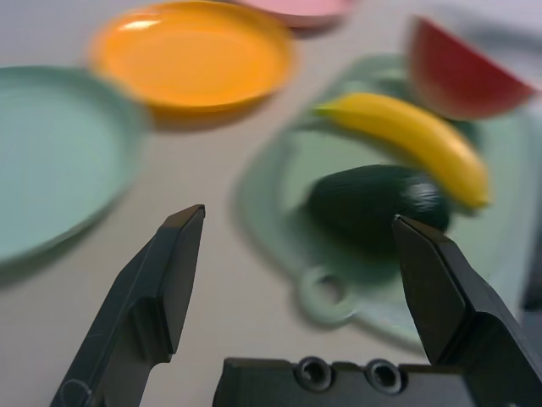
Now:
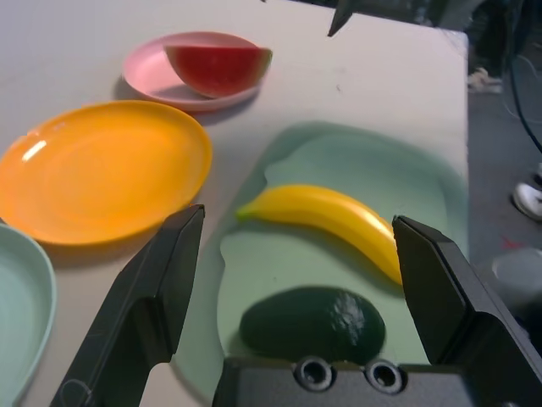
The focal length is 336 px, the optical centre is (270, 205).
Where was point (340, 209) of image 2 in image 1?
[417, 121]
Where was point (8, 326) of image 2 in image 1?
[102, 156]
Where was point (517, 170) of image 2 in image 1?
out of view
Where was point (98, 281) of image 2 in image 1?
[180, 141]
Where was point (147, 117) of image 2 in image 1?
[239, 19]
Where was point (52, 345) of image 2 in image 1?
[136, 179]
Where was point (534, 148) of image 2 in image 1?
out of view
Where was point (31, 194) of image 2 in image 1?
[130, 60]
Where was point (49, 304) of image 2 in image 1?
[141, 142]
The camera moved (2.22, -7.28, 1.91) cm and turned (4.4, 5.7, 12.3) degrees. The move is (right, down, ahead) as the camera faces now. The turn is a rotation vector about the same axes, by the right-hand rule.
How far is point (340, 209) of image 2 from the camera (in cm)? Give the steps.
Match in image 1: (417, 121)
Lens distortion: small
Corrected for the turn = (417, 121) rotated by (-4.4, -5.7, -12.3) degrees = (359, 126)
Disparity in y = 126 - 209 = -83 px
Pixels from centre = 126 - 205 = -79 px
Depth = (focal length · move down - pixels from centre · move ahead) / disparity = (336 · (-7.28) - (-79) · 1.91) / (-83) = (-2446.08 - (-150.89)) / (-83) = -2295.19 / (-83) = 27.7 cm
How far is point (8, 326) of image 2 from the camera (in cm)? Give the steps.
Match in image 1: (102, 156)
Lens distortion: small
Corrected for the turn = (102, 156) rotated by (-4.4, -5.7, -12.3) degrees = (55, 222)
Disparity in y = 222 - 326 = -104 px
Pixels from centre = 222 - 205 = 17 px
Depth = (focal length · move down - pixels from centre · move ahead) / disparity = (336 · (-7.28) - 17 · 1.91) / (-104) = (-2446.08 - 32.47) / (-104) = -2478.55 / (-104) = 23.8 cm
